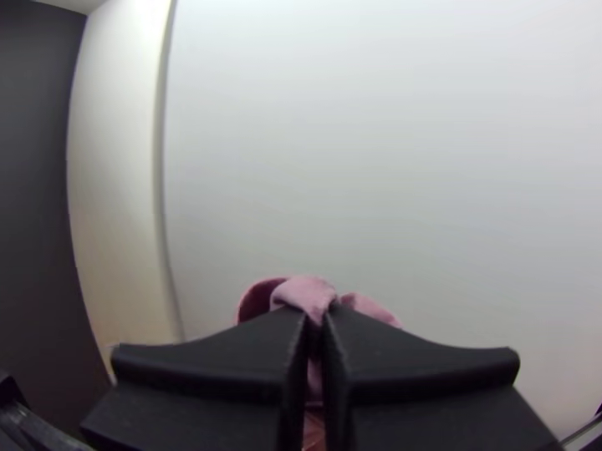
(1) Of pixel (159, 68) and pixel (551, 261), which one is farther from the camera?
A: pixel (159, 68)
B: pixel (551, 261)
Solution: A
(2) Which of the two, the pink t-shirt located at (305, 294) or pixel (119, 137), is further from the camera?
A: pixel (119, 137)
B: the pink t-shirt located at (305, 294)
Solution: A
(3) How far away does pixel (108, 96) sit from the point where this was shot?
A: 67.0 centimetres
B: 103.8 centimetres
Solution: A
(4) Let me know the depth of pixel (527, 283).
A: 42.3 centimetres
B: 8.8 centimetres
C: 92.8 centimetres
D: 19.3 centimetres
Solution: A
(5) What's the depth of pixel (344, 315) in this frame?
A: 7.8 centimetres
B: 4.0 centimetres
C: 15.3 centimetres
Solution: A
